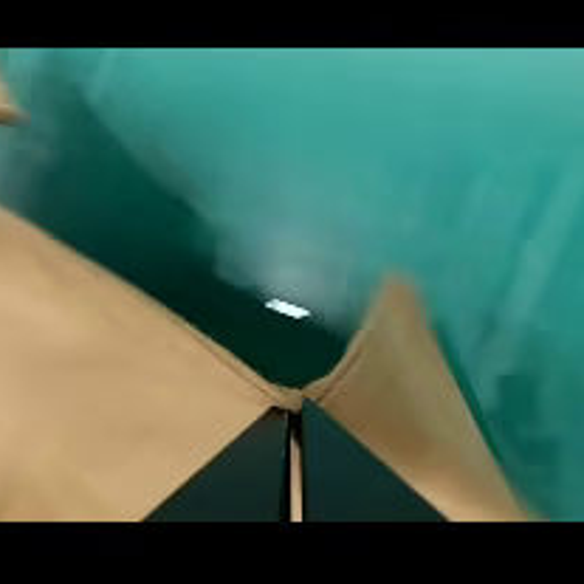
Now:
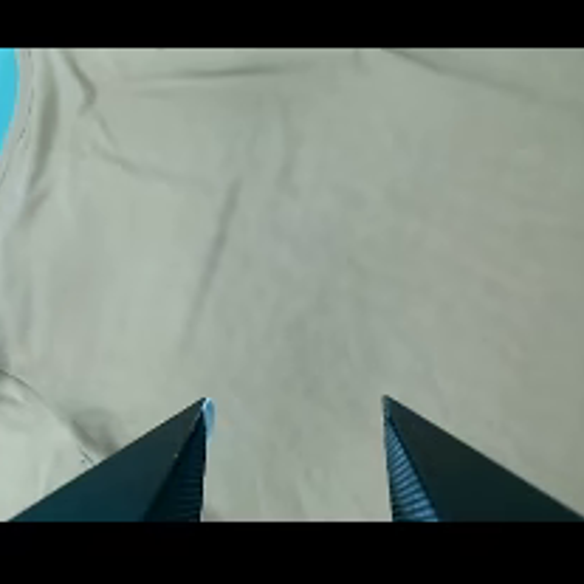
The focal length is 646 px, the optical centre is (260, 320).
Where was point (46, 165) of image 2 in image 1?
out of view
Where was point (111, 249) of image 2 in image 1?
out of view
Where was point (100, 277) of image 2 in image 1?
out of view
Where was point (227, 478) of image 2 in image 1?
out of view
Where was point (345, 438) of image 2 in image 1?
out of view
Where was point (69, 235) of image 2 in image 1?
out of view
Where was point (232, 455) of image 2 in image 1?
out of view
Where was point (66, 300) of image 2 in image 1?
out of view
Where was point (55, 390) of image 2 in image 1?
out of view
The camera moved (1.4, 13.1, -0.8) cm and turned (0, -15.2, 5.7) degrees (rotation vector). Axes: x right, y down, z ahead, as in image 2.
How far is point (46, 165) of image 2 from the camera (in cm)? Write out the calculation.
Same point in image 1: out of view, so can't triangulate
Estimated depth ≈ 61.4 cm
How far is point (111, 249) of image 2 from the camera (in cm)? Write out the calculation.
Same point in image 1: out of view, so can't triangulate
Estimated depth ≈ 55.4 cm
